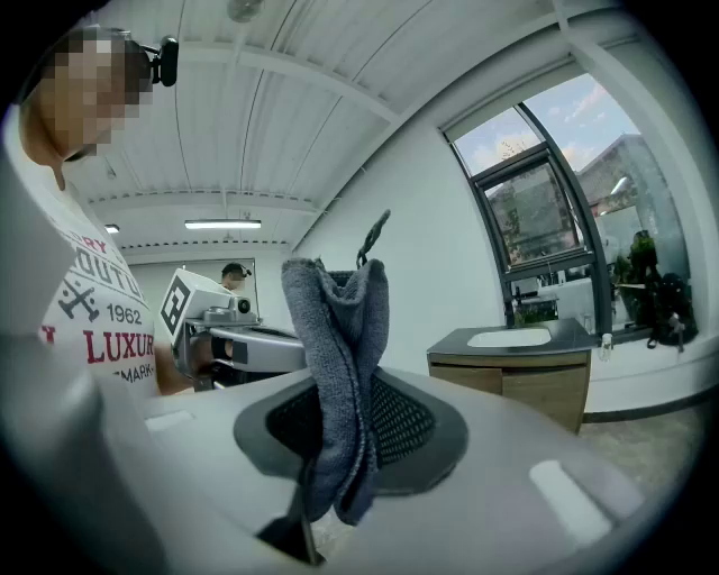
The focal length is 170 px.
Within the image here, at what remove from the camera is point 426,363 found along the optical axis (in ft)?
4.812

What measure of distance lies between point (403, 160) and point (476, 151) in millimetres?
749

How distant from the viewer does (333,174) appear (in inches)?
86.97

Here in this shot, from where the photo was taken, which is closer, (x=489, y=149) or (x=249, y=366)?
(x=249, y=366)

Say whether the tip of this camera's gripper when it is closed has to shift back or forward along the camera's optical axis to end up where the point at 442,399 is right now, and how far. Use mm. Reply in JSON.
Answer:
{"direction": "back", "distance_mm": 48}

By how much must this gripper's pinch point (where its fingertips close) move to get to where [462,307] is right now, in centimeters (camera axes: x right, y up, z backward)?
(84.2, -13.6, -108.9)

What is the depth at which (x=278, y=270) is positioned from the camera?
4.054 metres

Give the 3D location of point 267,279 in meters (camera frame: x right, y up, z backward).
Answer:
(-2.152, 0.098, -3.904)

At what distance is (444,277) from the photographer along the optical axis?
4.315ft

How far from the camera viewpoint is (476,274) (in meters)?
1.097

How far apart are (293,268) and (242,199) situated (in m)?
2.871

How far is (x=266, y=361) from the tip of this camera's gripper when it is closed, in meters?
0.072

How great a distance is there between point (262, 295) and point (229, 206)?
230.9cm

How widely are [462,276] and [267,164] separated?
2475 mm

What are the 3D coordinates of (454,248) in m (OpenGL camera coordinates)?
(0.788, 0.274, -1.229)

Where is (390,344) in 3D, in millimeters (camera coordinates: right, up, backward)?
(396, -696, -1846)

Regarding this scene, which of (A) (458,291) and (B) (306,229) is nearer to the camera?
(A) (458,291)

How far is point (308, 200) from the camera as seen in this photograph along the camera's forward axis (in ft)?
8.955

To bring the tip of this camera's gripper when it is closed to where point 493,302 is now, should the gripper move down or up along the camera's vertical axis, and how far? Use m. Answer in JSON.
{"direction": "down", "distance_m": 0.085}

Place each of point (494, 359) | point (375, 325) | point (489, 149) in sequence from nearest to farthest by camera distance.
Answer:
point (375, 325)
point (494, 359)
point (489, 149)

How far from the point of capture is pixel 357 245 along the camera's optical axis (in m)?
2.229

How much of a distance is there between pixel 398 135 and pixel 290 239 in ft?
11.182

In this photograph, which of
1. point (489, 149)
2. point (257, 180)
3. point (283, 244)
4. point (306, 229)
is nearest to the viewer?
point (489, 149)

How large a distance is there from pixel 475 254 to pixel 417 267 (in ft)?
1.762

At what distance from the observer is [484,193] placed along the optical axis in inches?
47.10

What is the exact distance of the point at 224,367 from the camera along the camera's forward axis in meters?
0.136

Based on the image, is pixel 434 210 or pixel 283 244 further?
pixel 283 244
